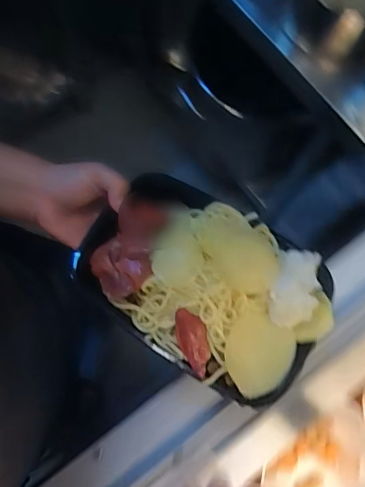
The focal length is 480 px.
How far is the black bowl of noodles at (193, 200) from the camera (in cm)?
39.3
